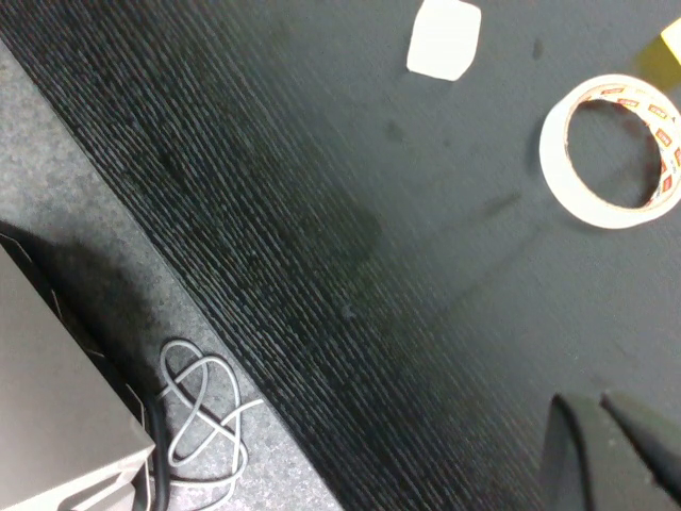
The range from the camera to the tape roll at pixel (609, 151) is 41.5cm.
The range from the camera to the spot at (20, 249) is 110.0cm.
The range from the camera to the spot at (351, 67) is 38.5cm.
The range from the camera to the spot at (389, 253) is 37.3cm.
